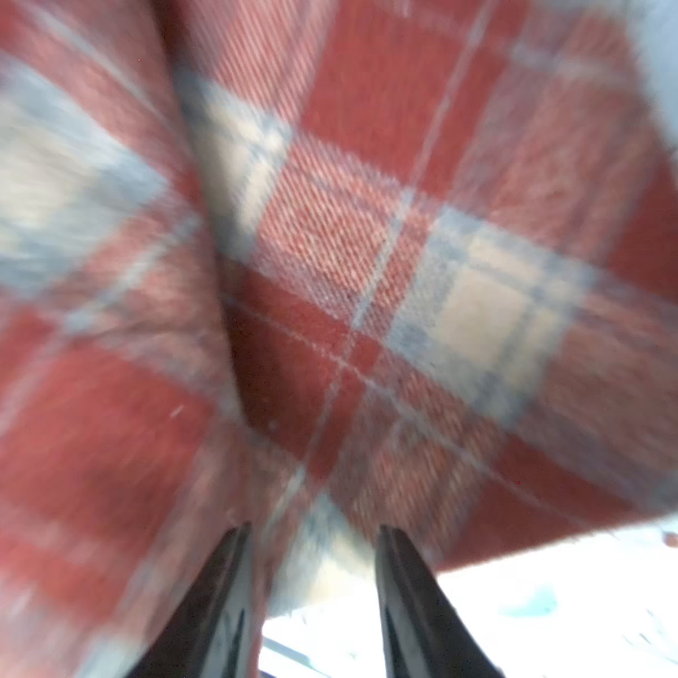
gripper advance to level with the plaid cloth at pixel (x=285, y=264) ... 6 cm
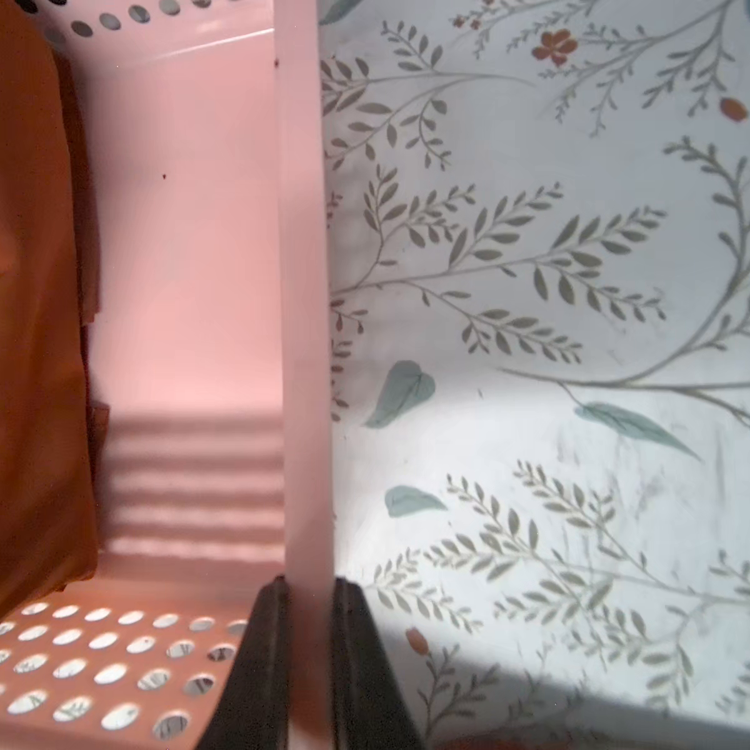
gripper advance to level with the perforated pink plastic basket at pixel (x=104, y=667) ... 2 cm
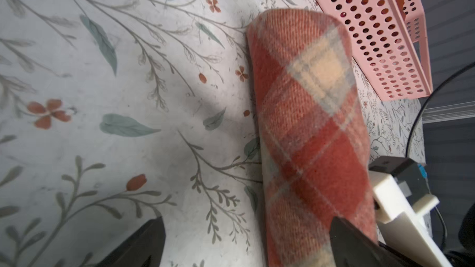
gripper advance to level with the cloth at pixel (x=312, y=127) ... 4 cm
